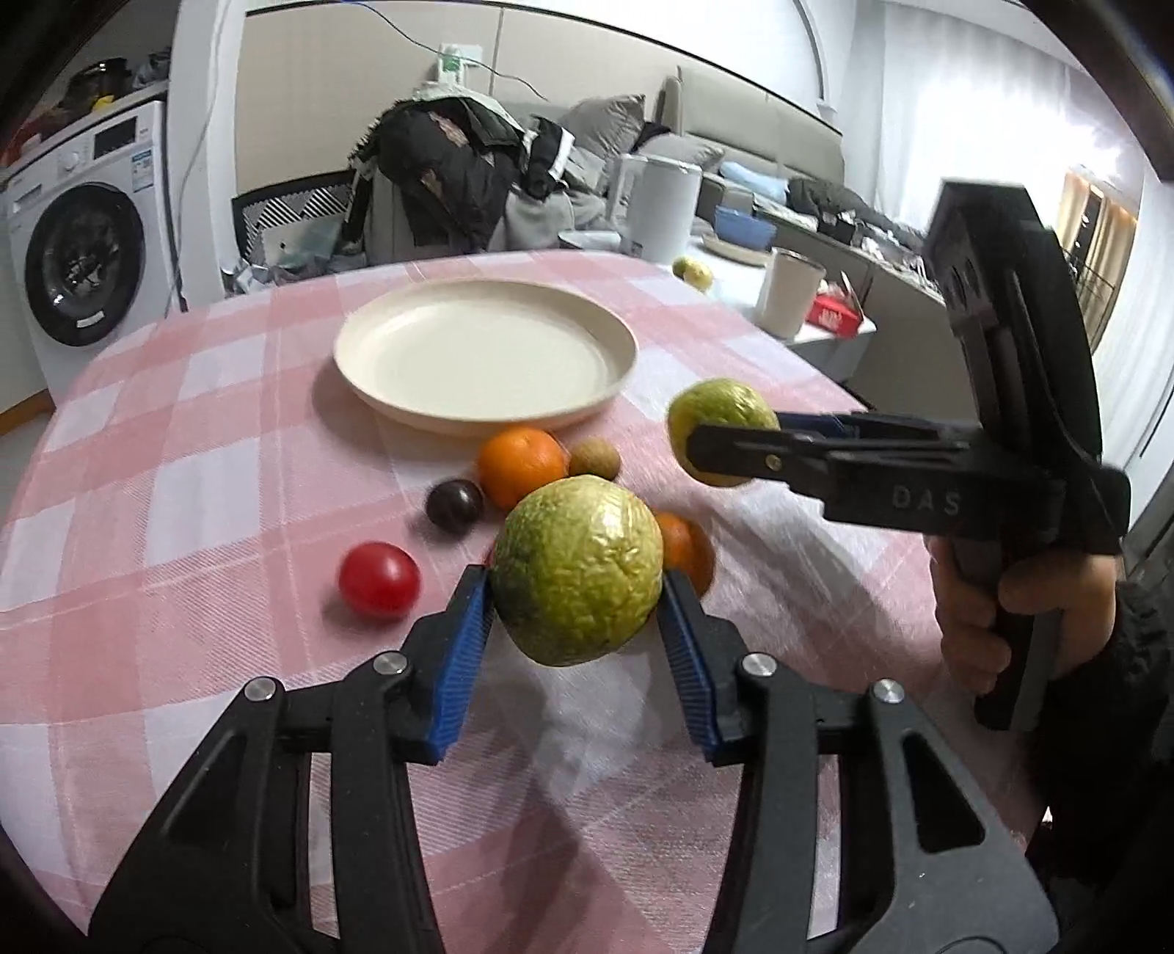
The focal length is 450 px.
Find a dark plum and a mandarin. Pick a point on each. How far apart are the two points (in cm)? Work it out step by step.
Dark plum: at (453, 505), depth: about 19.3 cm
Mandarin: at (521, 467), depth: about 20.2 cm
Offset in the image plane: about 3.3 cm
Depth offset = 20.2 - 19.3 = 0.9 cm
Distance = sqrt(offset in the image plane^2 + depth offset^2) = sqrt(3.3^2 + 0.9^2) = 3.4 cm
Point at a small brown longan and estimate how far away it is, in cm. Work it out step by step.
Position in the image: (594, 458)
Edge pixels: (569, 454), (621, 461)
Apparent size = sqrt((621 - 569)^2 + (461 - 454)^2) = 52 px
True size: about 2.6 cm
Depth = focal length * true size / apparent size = 450 * 2.6 / 52 = 22.5 cm
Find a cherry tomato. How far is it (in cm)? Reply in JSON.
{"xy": [380, 579], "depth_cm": 15.3}
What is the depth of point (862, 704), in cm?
6.2
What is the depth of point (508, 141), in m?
1.041
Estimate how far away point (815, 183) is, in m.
1.713
